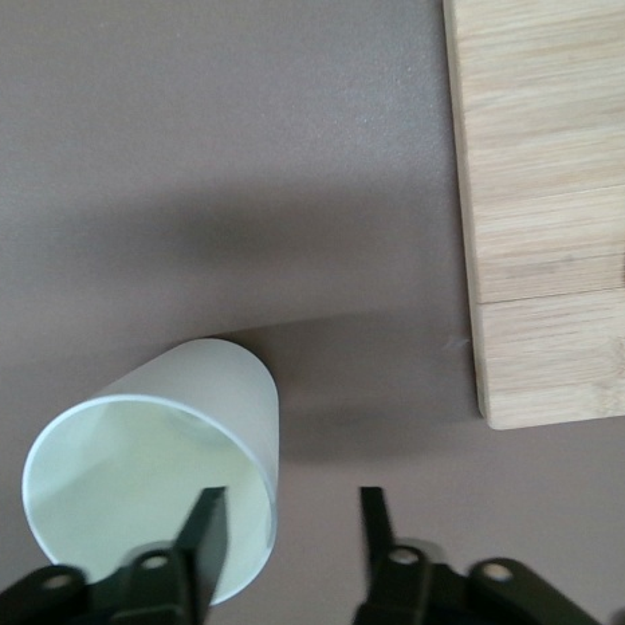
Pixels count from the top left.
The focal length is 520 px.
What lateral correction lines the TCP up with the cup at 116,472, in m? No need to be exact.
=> left: 0.07
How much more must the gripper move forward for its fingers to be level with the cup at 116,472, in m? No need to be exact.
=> 0.03
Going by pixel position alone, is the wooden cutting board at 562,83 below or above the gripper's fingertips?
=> above
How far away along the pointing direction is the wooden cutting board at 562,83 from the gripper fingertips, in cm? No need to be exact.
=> 3
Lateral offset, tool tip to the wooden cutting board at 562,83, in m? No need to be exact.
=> right: 0.09
